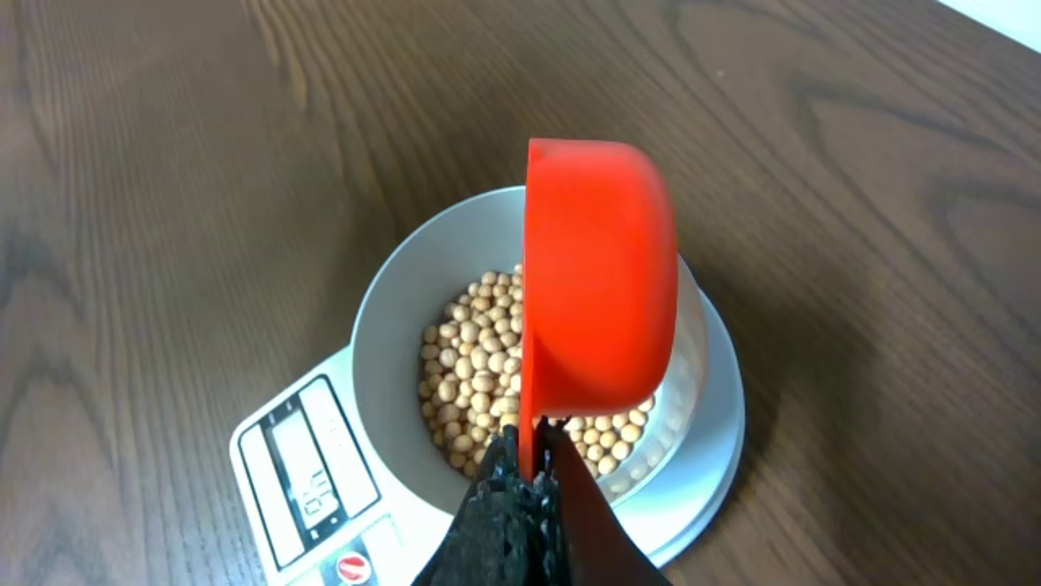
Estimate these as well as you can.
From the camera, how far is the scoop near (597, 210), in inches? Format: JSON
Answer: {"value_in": 3.7}
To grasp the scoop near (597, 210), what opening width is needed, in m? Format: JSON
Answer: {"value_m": 0.027}
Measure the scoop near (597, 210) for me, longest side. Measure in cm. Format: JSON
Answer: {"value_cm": 5.4}
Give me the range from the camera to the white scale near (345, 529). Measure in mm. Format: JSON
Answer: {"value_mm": 223}
